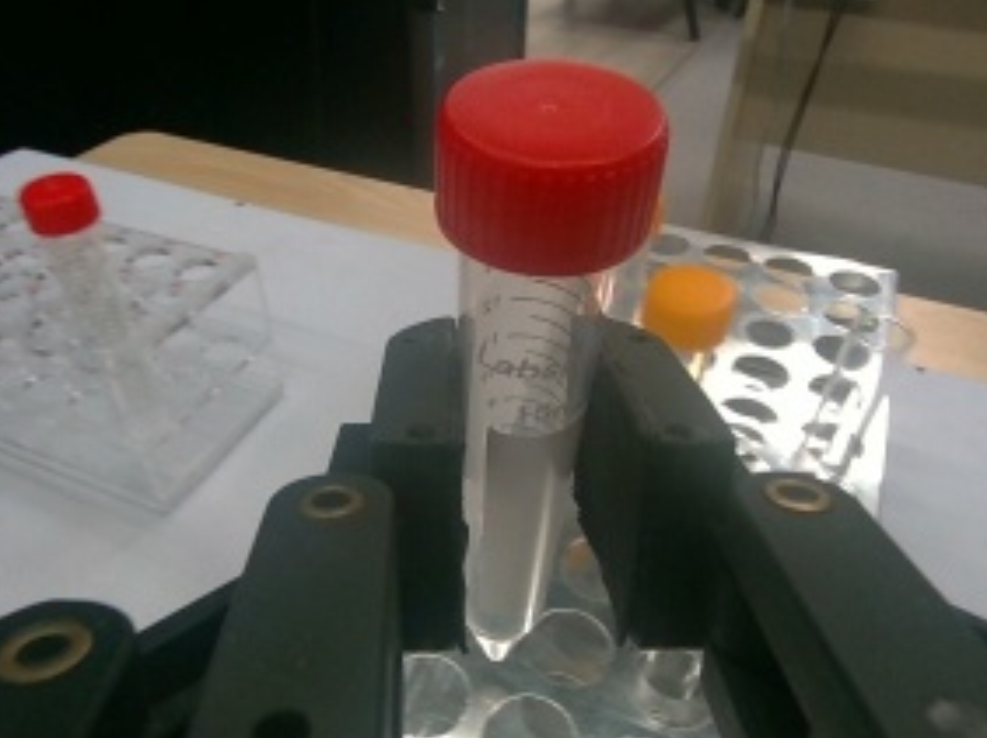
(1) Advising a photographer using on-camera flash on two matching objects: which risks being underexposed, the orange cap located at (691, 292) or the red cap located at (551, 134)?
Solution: the orange cap
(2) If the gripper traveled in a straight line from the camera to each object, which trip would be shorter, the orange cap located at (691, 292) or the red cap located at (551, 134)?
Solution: the red cap
